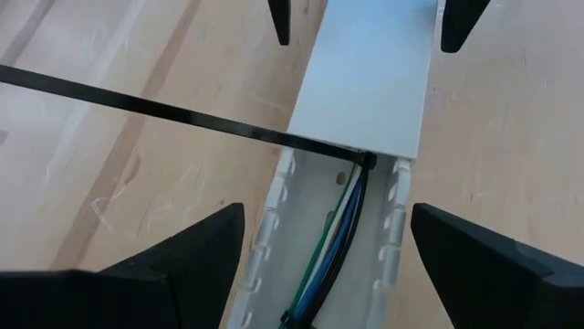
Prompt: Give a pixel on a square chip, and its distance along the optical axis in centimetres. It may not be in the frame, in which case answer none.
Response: none

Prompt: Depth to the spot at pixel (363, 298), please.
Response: 14.8 cm

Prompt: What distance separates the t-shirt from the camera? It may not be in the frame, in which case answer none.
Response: none

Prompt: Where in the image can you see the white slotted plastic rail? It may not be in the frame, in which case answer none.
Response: (315, 247)

